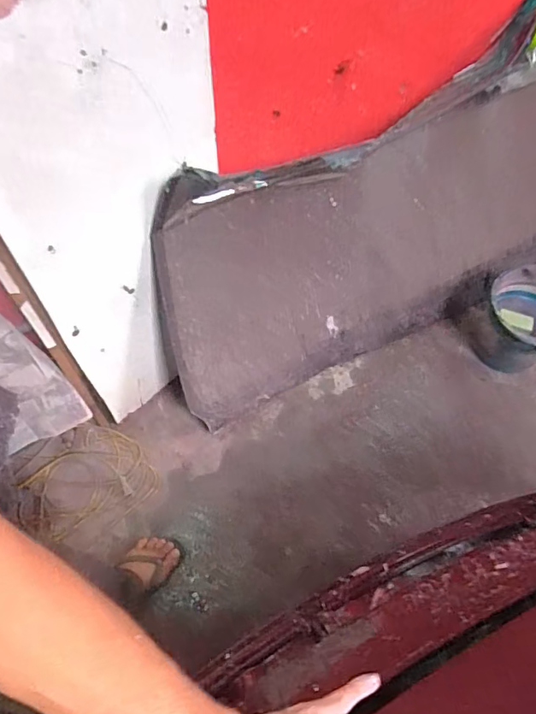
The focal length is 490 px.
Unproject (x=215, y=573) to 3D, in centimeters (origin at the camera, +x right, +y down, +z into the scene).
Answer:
(-13.3, 55.0, 120.4)

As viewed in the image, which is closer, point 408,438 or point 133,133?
point 133,133

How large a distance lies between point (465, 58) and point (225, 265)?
66.6 centimetres

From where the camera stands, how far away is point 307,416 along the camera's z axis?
1.42m

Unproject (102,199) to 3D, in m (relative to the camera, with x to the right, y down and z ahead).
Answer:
(-0.286, -0.267, 0.859)

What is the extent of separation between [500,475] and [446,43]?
1054 mm

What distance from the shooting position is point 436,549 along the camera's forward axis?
2.401ft

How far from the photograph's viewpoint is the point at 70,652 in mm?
281

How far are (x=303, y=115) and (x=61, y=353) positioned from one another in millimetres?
715

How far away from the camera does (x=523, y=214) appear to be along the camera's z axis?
135.2cm

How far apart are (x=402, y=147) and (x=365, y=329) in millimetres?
481

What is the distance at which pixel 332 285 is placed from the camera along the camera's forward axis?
53.04 inches

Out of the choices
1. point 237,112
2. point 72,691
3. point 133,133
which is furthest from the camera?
point 237,112

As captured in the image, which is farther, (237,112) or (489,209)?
(489,209)

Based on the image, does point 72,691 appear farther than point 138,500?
No

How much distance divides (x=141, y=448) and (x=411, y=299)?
87.5cm

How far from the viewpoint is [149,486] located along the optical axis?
1.30m

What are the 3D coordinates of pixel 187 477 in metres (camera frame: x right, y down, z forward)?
(-0.221, 0.333, 1.319)

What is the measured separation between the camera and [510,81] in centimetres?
108.6

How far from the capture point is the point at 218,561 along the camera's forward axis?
3.992 ft

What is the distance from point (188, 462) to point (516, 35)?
1206 mm

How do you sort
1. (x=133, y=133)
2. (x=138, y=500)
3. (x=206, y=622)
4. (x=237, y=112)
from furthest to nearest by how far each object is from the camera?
(x=138, y=500)
(x=206, y=622)
(x=237, y=112)
(x=133, y=133)

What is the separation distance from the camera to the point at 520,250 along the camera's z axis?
4.577 ft
